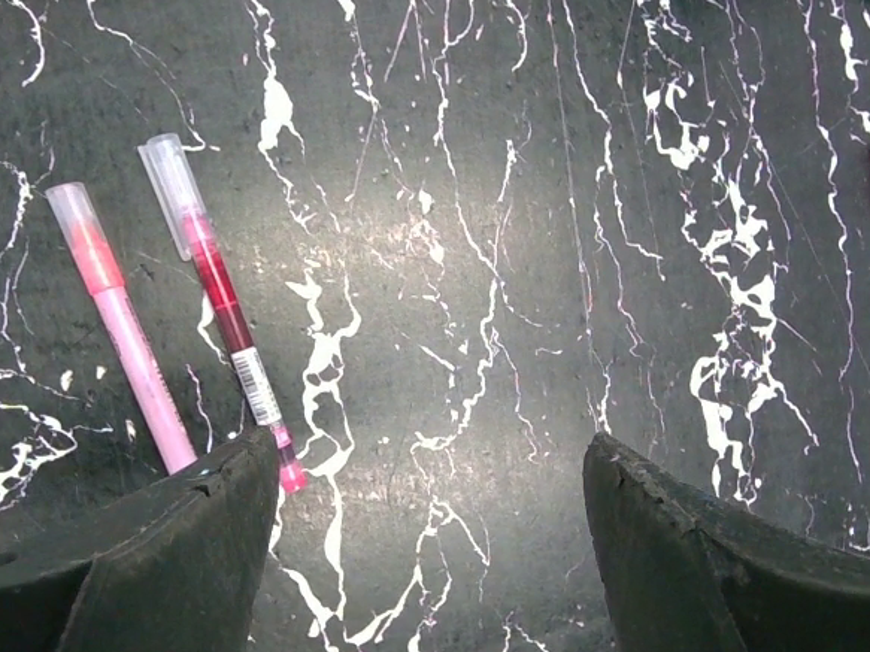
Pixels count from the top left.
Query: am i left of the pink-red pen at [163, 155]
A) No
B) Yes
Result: A
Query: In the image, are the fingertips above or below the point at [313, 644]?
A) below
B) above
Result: B
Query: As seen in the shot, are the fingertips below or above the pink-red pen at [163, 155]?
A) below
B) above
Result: A
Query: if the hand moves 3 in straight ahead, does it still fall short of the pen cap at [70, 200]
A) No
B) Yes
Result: B
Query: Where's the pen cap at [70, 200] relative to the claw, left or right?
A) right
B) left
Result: B
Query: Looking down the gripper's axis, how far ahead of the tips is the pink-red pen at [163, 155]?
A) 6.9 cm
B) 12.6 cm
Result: B
